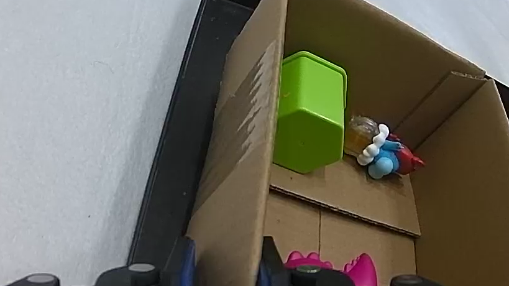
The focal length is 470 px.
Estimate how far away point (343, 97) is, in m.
0.262
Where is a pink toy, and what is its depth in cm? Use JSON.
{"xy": [366, 265], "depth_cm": 21.4}
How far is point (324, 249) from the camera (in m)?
0.257
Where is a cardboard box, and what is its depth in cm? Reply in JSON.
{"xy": [456, 223], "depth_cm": 25.4}
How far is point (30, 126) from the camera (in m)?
0.248
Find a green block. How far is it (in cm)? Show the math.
Location: (311, 83)
Edges: (306, 172), (316, 56)
Size in the image = √((316 − 306)² + (172 − 56)²) = 116 px
Physical size ≈ 6.9 cm
Depth = focal length × physical size / size in the image = 470 × 6.9 / 116 = 28.0 cm
